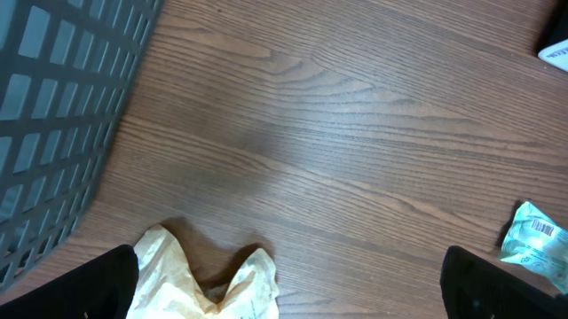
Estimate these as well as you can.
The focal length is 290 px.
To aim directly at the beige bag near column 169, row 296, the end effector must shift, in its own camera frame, down.
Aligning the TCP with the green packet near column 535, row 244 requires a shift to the right.
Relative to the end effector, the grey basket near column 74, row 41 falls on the left.
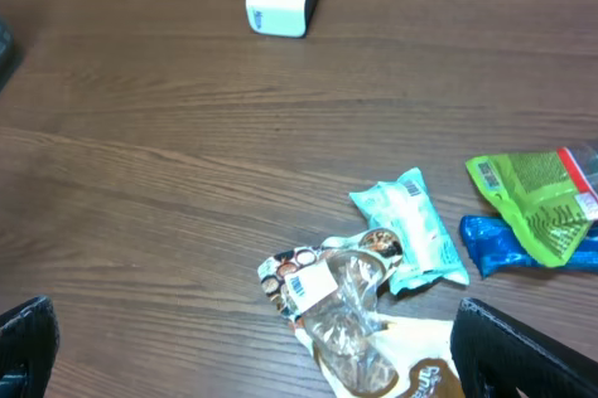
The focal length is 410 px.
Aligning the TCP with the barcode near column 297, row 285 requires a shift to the right.
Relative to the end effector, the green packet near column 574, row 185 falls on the right.
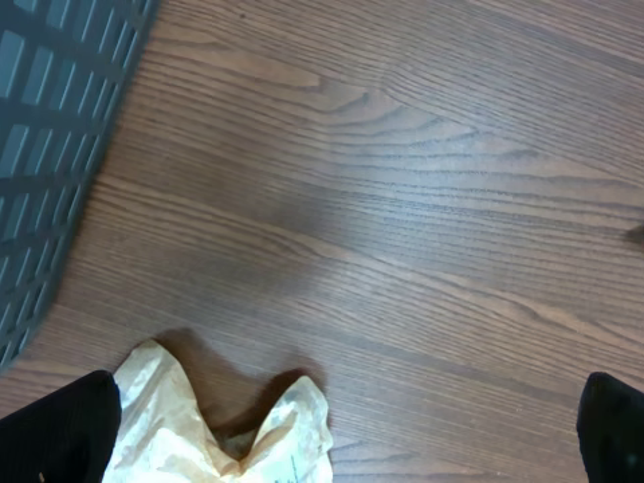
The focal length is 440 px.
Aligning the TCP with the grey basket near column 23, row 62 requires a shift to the left.
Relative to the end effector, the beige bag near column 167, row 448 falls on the left.
